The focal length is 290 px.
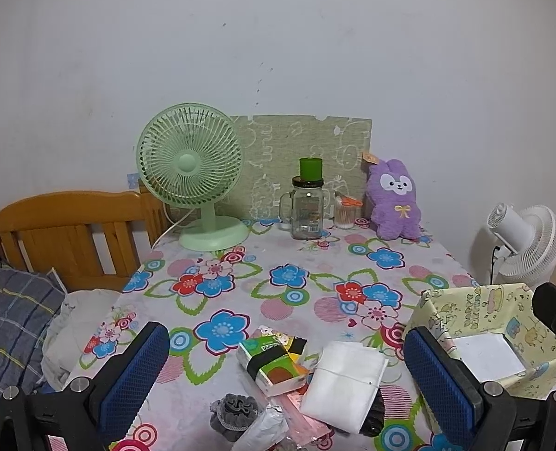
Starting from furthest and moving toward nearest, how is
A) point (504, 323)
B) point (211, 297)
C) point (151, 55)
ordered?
point (151, 55)
point (211, 297)
point (504, 323)

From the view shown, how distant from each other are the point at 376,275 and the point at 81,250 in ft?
2.894

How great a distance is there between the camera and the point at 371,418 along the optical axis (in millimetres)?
225

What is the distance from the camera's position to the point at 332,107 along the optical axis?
0.681 m

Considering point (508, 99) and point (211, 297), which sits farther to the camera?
point (508, 99)

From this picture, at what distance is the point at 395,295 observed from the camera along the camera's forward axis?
45.5cm

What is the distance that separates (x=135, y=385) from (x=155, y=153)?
0.497 m

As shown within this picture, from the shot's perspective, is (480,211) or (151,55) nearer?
(151,55)

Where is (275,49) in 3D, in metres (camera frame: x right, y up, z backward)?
(-0.008, 0.444, -0.618)

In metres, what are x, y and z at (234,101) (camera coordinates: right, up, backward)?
(-0.110, 0.315, -0.670)

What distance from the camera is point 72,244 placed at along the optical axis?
0.769 meters

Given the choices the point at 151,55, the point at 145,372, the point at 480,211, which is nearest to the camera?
the point at 145,372

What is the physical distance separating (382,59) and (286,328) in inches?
26.98

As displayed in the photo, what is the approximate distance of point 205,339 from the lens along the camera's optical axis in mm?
374

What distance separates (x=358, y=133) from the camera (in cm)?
70.8

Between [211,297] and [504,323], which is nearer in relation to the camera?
[504,323]

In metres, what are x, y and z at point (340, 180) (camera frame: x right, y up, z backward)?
(0.168, 0.124, -0.757)

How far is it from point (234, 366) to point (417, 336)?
295 millimetres

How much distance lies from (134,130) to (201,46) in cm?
28.7

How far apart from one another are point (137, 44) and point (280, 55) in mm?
389

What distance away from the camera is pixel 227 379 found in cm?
31.1

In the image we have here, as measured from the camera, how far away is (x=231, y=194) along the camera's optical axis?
76.7 cm

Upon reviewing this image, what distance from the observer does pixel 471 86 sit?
636 mm
